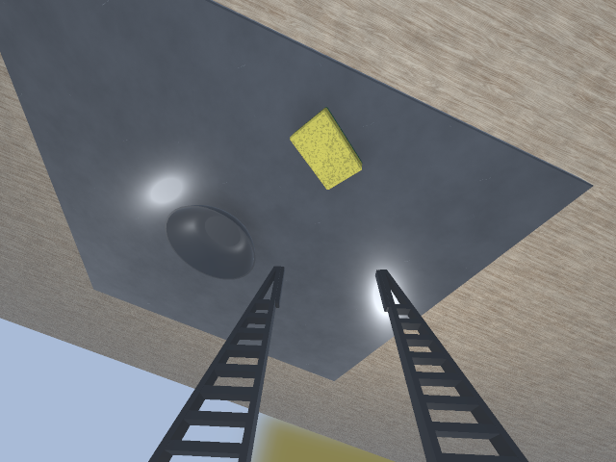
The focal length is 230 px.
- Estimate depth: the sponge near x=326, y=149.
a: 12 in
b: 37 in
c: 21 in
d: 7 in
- a
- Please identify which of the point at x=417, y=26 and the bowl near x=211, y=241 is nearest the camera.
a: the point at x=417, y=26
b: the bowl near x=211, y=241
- b
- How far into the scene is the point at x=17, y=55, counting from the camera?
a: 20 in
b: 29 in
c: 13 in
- c
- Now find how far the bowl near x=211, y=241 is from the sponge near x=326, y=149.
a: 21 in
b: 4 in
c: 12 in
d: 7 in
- c
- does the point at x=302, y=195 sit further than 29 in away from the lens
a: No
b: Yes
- a
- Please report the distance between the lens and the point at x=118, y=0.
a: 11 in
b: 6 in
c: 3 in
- a
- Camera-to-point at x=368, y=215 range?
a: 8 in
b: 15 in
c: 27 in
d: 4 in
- b
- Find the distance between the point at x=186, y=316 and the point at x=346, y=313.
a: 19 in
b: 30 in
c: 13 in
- a
